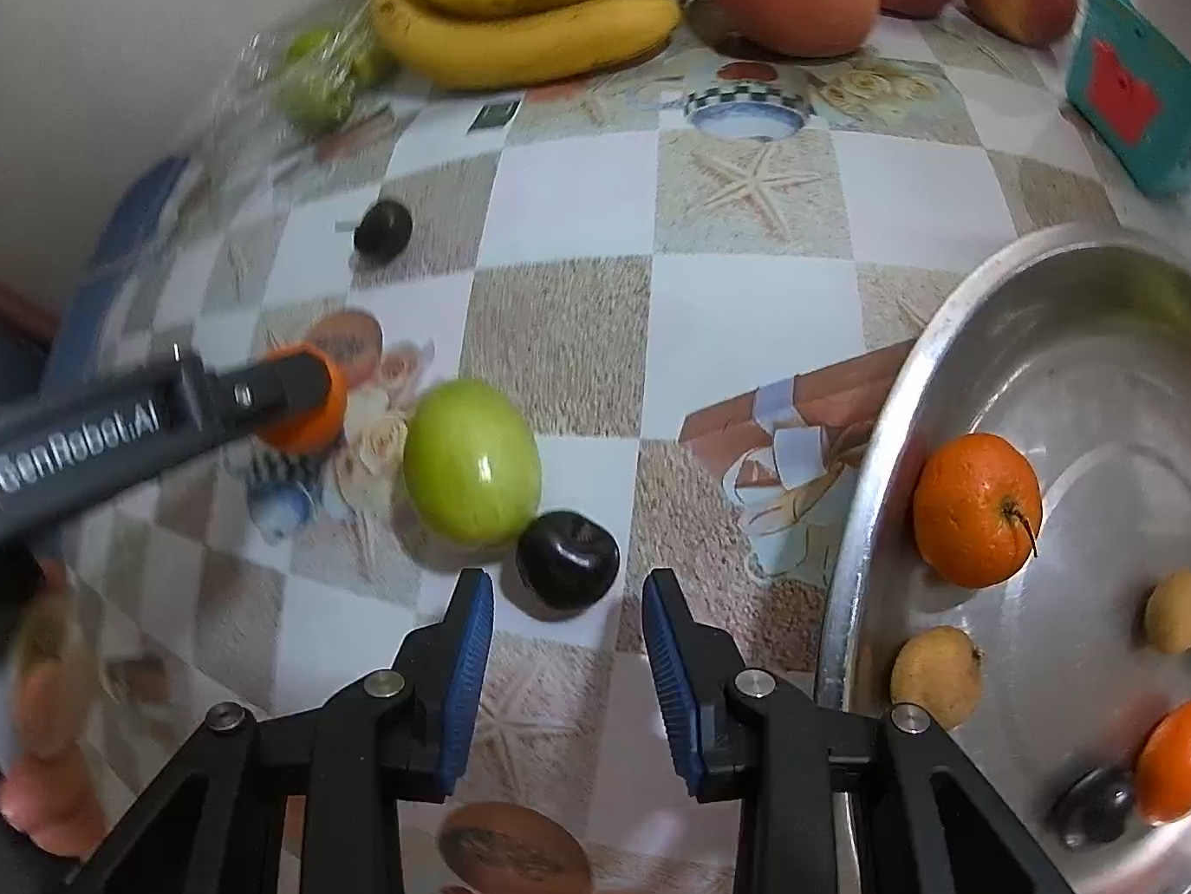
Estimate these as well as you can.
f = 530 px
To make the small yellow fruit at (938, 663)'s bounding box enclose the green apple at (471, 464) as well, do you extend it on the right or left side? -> left
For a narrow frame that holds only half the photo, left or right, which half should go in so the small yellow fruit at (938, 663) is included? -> right
